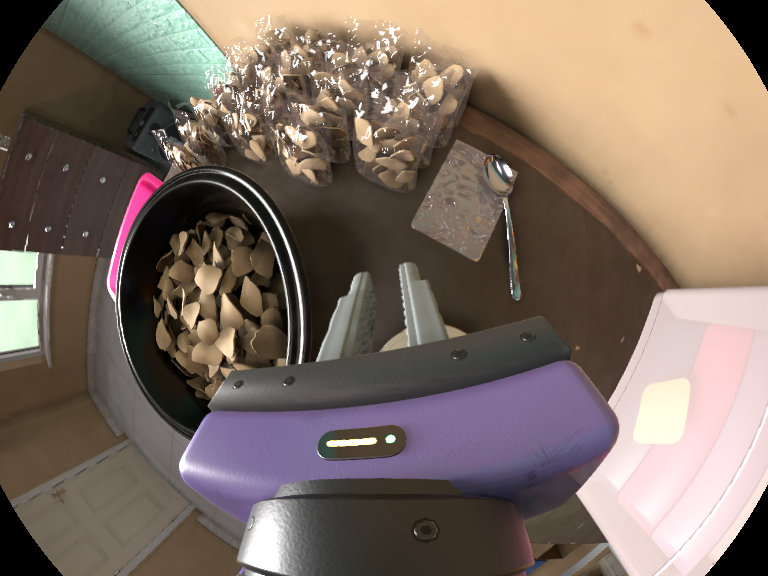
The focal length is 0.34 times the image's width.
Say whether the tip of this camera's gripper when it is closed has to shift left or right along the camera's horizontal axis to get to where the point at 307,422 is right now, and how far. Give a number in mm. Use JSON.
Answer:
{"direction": "left", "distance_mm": 21}

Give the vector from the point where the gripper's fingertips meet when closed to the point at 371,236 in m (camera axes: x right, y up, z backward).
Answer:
(-0.019, 0.063, -0.143)

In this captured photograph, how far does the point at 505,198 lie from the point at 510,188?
0.071 feet

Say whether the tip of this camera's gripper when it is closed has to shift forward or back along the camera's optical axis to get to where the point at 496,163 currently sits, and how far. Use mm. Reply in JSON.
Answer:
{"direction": "forward", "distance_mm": 120}

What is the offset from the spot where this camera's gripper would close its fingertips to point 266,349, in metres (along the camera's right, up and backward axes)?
(-0.123, -0.066, -0.057)

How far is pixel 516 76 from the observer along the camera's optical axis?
8.41 inches

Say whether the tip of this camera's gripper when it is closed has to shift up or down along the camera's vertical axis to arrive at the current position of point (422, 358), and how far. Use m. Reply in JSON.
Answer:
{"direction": "down", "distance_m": 0.023}

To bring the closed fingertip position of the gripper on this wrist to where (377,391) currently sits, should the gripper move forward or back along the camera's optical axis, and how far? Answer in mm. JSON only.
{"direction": "back", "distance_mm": 124}

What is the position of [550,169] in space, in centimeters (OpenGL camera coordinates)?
(24.9, 17.7, -30.5)

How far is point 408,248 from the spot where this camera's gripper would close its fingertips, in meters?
0.149

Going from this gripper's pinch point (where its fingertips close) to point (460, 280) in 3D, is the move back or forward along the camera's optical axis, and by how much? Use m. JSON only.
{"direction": "forward", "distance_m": 0.134}

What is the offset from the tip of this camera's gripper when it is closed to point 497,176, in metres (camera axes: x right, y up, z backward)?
(0.153, 0.149, -0.124)

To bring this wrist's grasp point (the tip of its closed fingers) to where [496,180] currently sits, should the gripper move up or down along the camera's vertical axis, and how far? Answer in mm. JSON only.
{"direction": "up", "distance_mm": 143}

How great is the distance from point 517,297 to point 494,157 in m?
0.192

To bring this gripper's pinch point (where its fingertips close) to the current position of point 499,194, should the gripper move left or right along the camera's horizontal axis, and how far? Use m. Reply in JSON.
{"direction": "right", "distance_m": 0.150}

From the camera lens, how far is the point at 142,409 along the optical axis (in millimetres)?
1218

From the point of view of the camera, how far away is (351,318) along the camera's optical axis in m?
0.122

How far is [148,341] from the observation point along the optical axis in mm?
278

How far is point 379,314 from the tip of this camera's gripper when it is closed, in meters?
0.148
